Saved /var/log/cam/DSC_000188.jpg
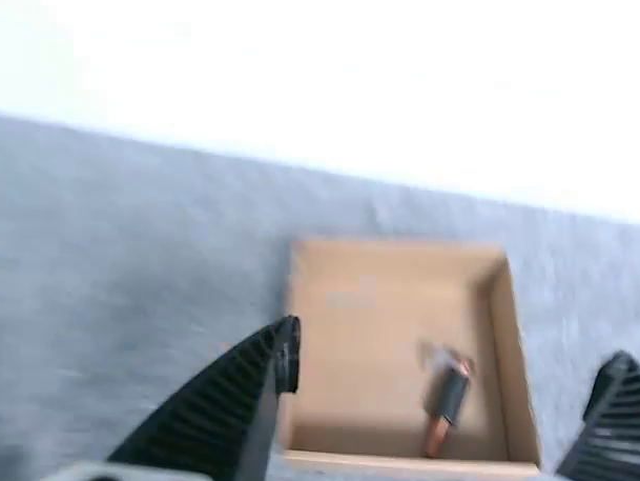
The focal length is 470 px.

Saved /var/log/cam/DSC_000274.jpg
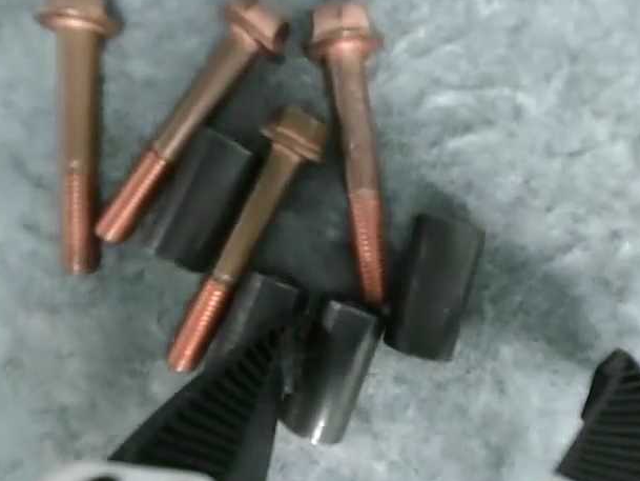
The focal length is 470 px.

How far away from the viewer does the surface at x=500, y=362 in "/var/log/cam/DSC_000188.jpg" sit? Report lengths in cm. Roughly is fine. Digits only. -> 35
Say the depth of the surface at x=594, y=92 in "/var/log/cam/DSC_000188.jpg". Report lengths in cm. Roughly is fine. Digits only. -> 32
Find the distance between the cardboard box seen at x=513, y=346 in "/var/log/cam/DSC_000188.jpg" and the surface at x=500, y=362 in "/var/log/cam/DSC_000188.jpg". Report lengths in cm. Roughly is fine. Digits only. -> 3
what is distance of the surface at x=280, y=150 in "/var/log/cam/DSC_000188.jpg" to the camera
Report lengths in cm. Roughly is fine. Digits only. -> 46
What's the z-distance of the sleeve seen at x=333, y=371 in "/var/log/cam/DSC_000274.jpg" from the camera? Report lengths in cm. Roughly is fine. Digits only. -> 12
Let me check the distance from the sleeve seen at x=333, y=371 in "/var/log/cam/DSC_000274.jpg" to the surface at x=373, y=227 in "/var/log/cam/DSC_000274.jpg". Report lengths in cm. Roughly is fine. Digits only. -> 4
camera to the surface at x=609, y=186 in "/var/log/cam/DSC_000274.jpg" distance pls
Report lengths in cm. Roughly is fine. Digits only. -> 12
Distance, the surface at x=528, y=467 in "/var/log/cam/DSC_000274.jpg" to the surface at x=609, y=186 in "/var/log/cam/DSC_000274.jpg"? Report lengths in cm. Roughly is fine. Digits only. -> 8
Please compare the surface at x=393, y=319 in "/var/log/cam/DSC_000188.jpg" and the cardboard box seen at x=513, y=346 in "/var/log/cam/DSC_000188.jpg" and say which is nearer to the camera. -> cardboard box seen at x=513, y=346 in "/var/log/cam/DSC_000188.jpg"
